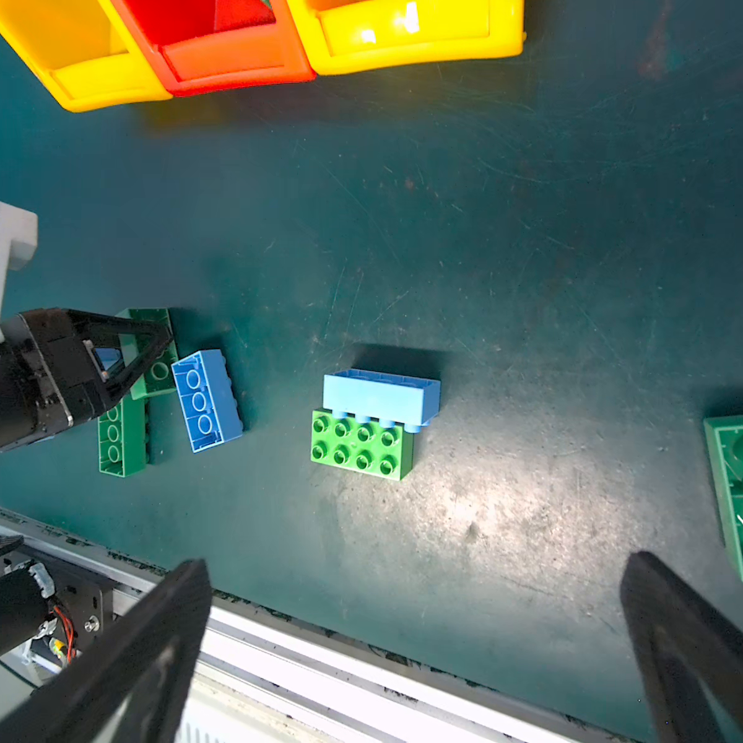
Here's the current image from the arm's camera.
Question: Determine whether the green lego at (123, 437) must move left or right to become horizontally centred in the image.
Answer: Right.

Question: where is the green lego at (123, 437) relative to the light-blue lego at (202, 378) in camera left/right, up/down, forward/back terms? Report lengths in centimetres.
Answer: 8 cm left, then 5 cm down, then 3 cm forward.

